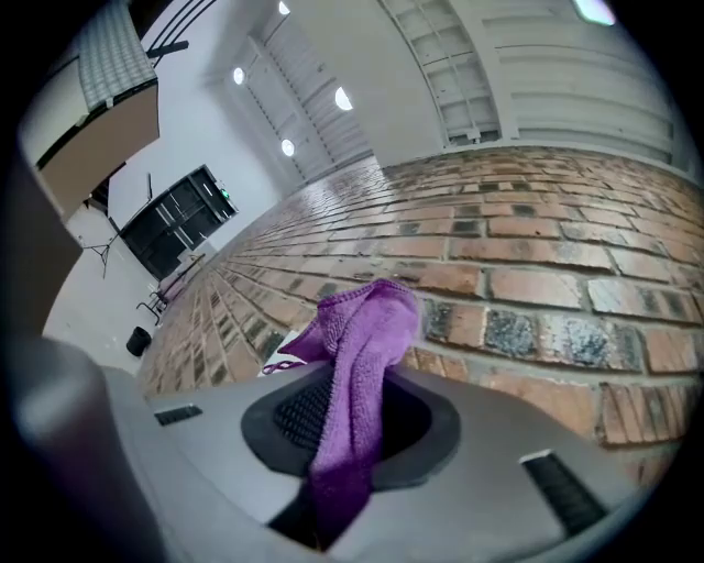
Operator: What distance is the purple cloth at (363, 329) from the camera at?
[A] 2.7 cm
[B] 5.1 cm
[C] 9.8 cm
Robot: [C] 9.8 cm
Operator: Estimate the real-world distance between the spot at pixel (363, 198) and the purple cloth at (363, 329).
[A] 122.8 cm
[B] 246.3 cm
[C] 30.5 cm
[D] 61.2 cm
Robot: [D] 61.2 cm
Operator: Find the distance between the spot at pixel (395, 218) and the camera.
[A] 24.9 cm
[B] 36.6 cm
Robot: [B] 36.6 cm
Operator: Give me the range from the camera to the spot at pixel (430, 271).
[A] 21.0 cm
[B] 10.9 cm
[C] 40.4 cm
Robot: [A] 21.0 cm
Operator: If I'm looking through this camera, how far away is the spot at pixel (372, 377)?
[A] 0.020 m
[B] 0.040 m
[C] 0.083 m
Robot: [C] 0.083 m
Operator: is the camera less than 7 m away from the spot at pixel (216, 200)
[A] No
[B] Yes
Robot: [B] Yes
